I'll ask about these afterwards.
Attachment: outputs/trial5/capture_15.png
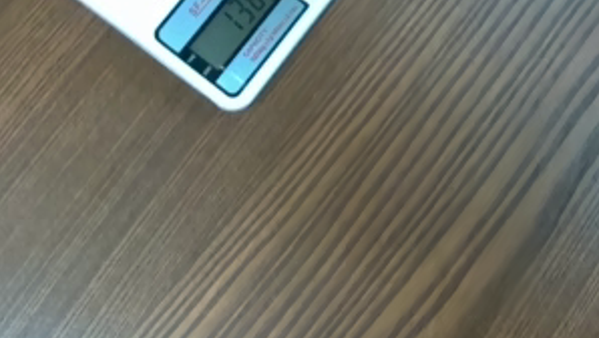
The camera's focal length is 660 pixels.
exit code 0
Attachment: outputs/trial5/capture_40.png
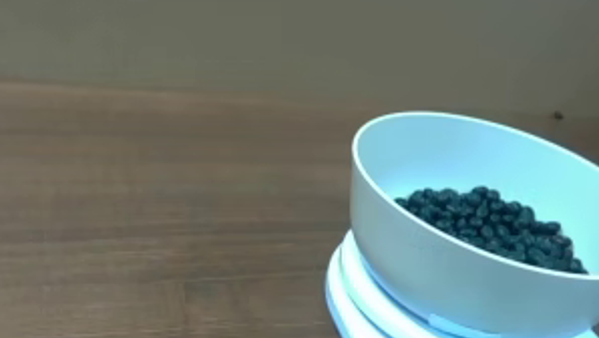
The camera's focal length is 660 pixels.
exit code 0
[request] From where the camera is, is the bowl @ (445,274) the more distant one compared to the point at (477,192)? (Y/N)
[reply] N
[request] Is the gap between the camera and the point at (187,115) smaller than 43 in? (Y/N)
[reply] Y
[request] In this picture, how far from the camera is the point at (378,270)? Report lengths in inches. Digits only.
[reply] 13.2
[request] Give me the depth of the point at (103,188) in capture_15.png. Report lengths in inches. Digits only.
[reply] 13.7
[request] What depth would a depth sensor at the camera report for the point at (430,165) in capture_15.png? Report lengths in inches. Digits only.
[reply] 14.4
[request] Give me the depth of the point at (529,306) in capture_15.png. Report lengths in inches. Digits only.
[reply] 14.1
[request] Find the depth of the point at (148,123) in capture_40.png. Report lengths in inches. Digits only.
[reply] 21.9
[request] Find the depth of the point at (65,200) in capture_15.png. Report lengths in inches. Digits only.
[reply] 13.6
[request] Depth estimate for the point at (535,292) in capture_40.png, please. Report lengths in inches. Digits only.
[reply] 11.3
